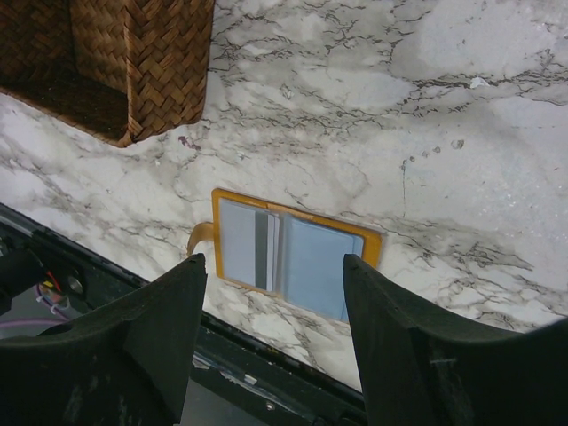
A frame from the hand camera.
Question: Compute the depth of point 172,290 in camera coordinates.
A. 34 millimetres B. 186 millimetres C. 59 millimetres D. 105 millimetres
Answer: D

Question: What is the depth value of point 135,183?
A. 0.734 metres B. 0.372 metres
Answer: B

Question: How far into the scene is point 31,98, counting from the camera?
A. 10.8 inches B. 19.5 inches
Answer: A

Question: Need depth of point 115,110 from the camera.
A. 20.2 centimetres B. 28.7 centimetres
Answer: B

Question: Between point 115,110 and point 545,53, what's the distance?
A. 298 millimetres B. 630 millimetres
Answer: A

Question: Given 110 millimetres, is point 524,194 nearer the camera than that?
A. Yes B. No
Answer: B

